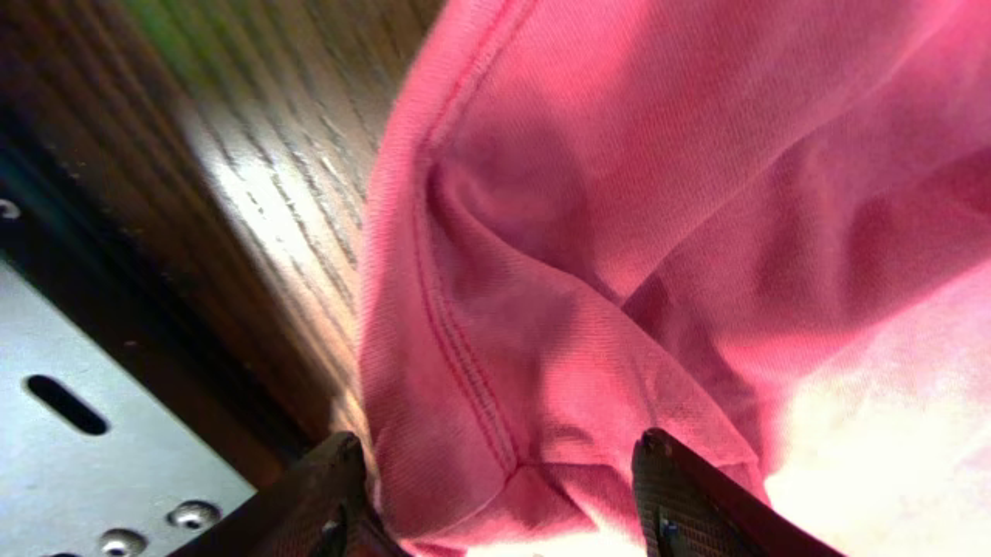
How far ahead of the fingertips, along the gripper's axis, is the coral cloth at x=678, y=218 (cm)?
Roughly 3.0 cm ahead of the tips.
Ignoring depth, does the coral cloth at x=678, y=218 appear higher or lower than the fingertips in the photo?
In the photo, the coral cloth at x=678, y=218 appears higher than the fingertips.
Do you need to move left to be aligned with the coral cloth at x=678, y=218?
No
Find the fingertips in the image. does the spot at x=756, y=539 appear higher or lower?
In the image, the spot at x=756, y=539 appears lower than the fingertips.
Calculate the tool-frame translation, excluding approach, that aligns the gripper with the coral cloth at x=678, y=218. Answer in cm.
Move 3.9 cm to the right and 3.7 cm up.
